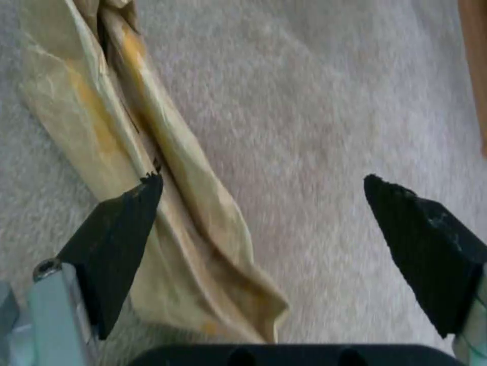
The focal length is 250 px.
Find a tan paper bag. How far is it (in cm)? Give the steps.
Pixel: (95, 92)
Edges: (97, 197), (198, 144)
Apparent size = √((198 - 97)² + (197 - 144)²) = 114 px
Real size ≈ 6.5 cm
Distance = focal length × real size / apparent size = 250 × 6.5 / 114 = 14.3 cm
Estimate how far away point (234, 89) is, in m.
0.22
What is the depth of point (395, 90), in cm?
36.9
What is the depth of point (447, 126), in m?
0.44
